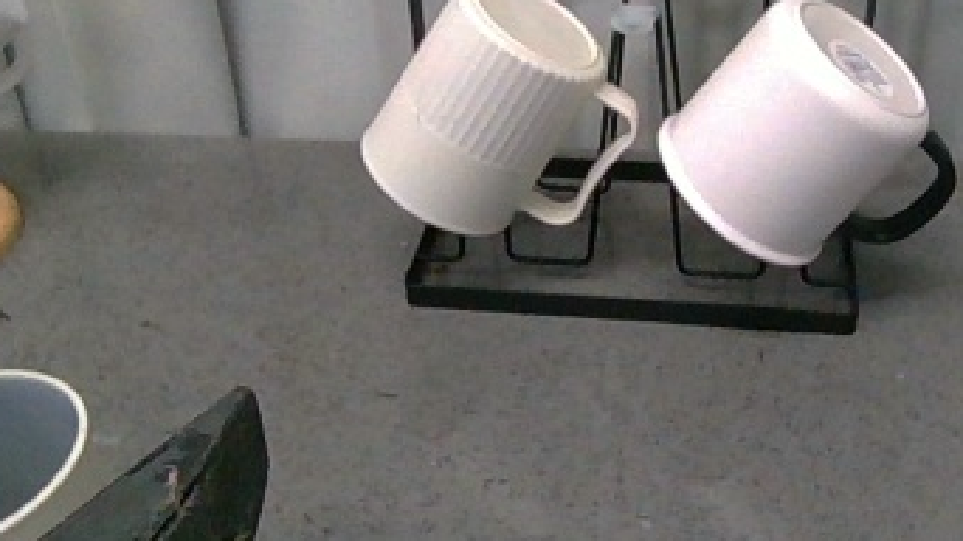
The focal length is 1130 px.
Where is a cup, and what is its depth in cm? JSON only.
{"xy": [508, 66], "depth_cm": 47.7}
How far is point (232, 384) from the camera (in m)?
0.519
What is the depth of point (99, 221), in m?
0.635
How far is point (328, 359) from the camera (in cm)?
53.4
